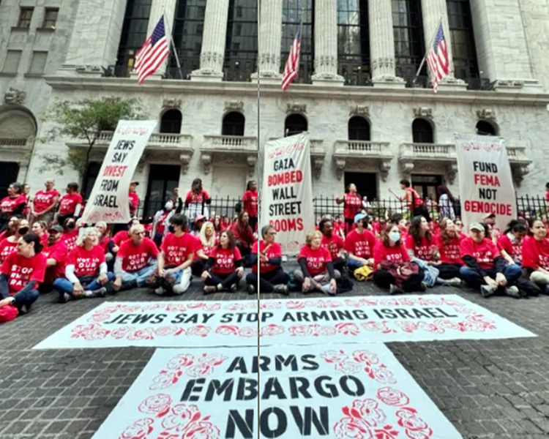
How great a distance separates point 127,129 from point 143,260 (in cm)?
338

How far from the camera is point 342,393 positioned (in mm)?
2508

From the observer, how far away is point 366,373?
9.20ft

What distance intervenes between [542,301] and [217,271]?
618 cm

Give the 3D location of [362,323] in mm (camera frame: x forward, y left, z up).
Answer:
(4027, -1243, -1469)

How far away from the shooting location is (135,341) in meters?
3.66

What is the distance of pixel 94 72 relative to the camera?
19.9 metres

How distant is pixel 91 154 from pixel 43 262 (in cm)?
1629

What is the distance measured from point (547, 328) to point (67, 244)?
30.2 feet

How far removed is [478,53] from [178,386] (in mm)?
29188

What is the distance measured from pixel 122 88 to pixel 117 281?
61.2 feet

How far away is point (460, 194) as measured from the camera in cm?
660

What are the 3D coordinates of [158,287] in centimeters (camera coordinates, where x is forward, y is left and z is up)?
(588, 238, -139)

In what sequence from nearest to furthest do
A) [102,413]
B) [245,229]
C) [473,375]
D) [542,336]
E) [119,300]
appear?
[102,413] < [473,375] < [542,336] < [119,300] < [245,229]

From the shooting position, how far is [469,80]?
20.8 meters

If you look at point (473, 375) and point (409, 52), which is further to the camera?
point (409, 52)

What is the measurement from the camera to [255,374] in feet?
9.36

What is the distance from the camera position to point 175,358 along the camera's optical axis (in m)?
3.17

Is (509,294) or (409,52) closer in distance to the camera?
(509,294)

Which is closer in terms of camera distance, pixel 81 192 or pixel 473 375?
pixel 473 375

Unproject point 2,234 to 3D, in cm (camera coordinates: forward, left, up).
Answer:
(662, 629, -35)

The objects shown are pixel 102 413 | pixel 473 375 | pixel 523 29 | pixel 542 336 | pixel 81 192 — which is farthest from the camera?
pixel 523 29

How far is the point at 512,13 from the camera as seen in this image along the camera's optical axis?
70.1 ft
